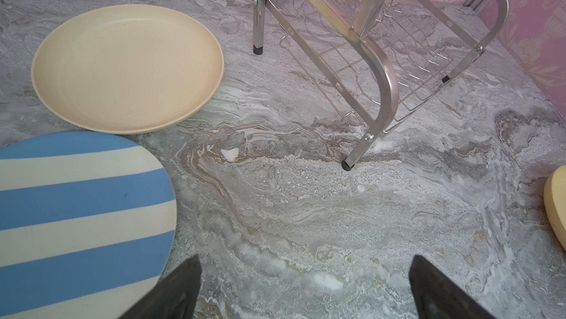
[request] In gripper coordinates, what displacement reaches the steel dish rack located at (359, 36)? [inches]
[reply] 2.0 right; 3.2 up; 5.7 forward
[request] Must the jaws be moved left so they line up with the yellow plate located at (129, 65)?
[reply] yes
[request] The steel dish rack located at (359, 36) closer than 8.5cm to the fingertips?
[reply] no
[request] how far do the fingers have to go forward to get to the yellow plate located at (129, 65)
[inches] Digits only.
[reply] 9.7
